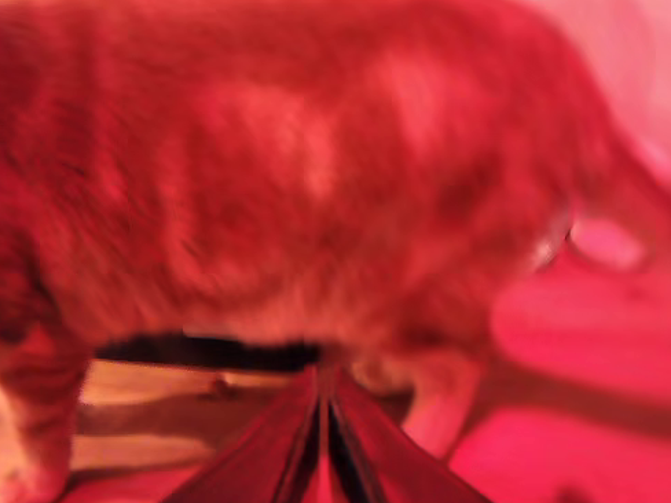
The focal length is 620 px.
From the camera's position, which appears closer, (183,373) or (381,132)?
(381,132)

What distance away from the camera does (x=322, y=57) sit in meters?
0.303

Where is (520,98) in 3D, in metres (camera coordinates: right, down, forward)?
(0.092, -0.077, 0.316)

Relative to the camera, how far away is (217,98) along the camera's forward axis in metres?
0.298

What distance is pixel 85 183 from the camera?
29.4 centimetres

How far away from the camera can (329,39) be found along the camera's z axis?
304 mm

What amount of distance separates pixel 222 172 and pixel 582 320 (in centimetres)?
38.1

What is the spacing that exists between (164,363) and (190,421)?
7.0 centimetres

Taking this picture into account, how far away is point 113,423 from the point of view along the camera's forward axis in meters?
0.465

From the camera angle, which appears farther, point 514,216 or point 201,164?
point 514,216

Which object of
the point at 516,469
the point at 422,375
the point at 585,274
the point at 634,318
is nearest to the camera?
the point at 422,375

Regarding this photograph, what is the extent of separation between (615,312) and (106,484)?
17.32 inches

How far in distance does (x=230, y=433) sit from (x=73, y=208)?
0.226 m

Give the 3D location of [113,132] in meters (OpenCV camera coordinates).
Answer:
(-0.106, -0.057, 0.294)

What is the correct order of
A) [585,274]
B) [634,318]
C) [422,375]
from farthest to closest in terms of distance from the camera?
[585,274] > [634,318] > [422,375]

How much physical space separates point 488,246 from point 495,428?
0.175 meters

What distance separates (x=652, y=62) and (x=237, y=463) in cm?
62.6

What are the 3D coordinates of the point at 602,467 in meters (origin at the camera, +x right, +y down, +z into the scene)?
(0.177, 0.143, 0.420)

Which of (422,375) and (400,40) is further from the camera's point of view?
(422,375)

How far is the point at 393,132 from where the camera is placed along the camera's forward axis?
1.002 ft

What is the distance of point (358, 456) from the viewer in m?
0.092

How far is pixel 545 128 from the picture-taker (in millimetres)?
322

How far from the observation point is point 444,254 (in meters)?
0.335
